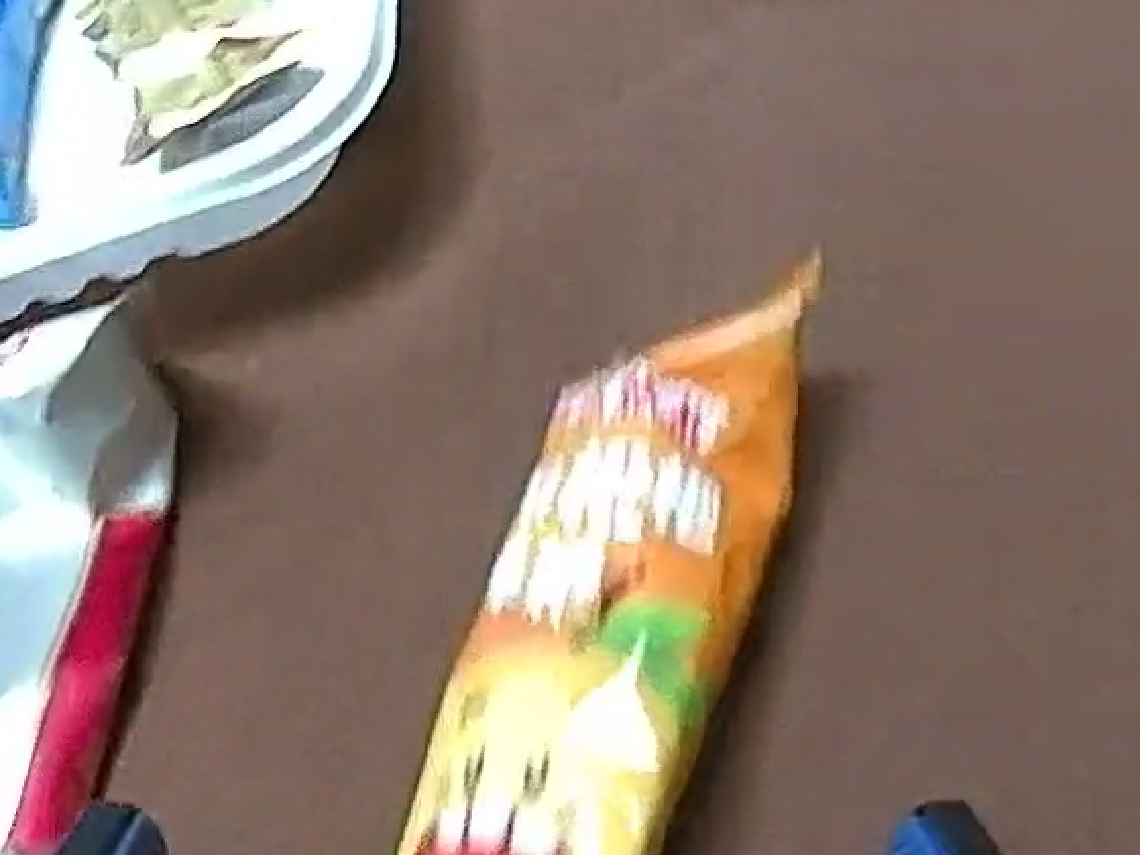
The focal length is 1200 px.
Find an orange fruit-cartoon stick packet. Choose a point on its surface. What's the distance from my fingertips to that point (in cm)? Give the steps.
Where the fingertips would meet: pixel (528, 839), depth: about 12.9 cm
Orange fruit-cartoon stick packet: pixel (651, 512), depth: about 13.0 cm
Ahead = object depth - fingertip depth = 13.0 - 12.9 = 0.1 cm
Right of the fingertips: about 1.3 cm
Down from the fingertips: about -3.6 cm
Straight-line distance = sqrt(ahead^2 + right^2 + down^2) = sqrt(0.1^2 + 1.3^2 + (-3.6)^2) = 3.8 cm
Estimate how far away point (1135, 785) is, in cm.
12.3
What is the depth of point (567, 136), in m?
0.199
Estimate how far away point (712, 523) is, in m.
0.131
